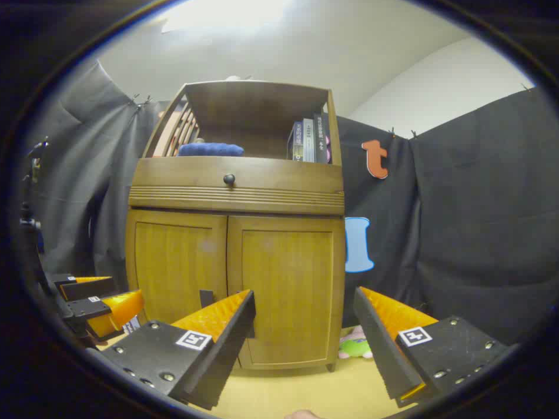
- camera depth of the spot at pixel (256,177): 0.424 m
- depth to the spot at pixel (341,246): 0.411 m
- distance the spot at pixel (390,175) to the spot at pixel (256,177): 0.917 m
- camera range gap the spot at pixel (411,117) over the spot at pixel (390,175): 0.229 m
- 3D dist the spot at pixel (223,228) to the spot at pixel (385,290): 0.900 m
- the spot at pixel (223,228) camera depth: 0.391 m
